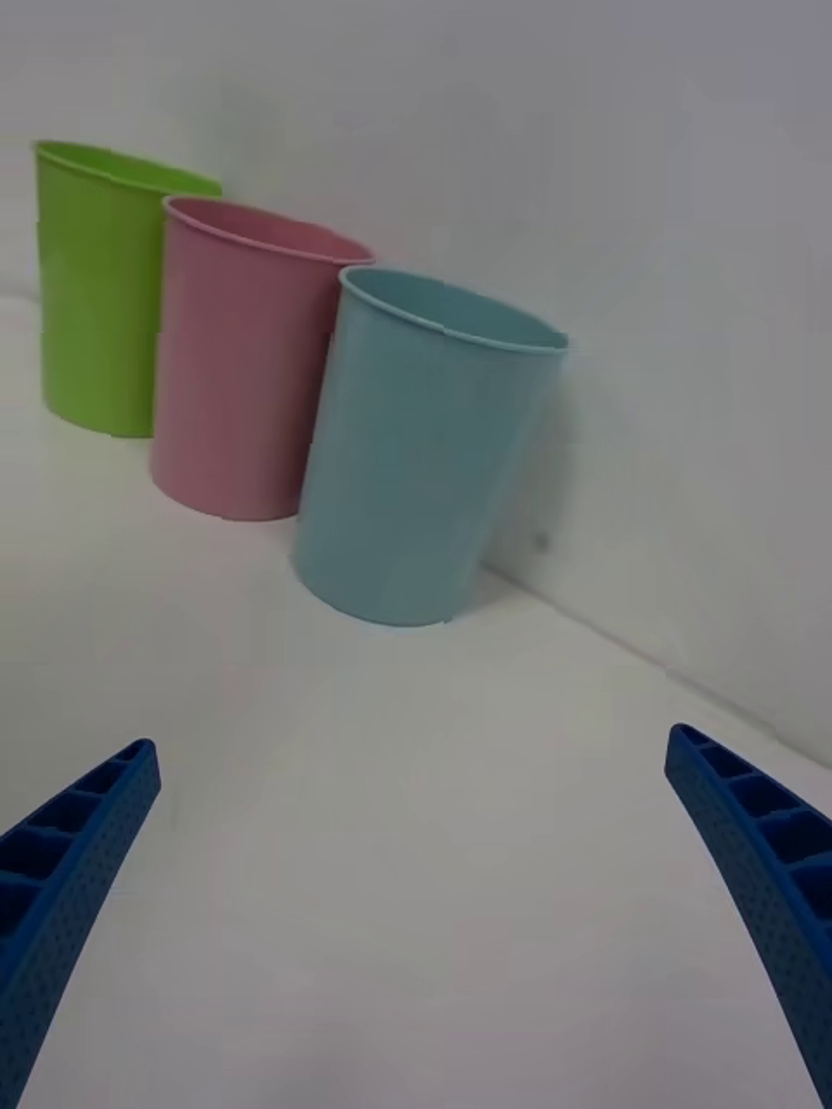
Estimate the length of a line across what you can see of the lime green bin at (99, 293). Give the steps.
Real span ≈ 26.4 cm
Opposite edges: (57, 413), (132, 157)
Span in the image = √((132 − 57)² + (413 − 157)²) = 267 px
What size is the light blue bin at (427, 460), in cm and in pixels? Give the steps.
Real span ≈ 26.3 cm
Opposite edges: (353, 615), (461, 290)
Span in the image = √((461 − 353)² + (615 − 290)²) = 342 px
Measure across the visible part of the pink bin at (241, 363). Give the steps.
Real span ≈ 26.6 cm
Opposite edges: (194, 509), (273, 214)
Span in the image = √((273 − 194)² + (509 − 214)²) = 305 px
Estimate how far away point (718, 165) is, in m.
0.443
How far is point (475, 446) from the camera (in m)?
0.435
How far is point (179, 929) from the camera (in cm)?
28.9
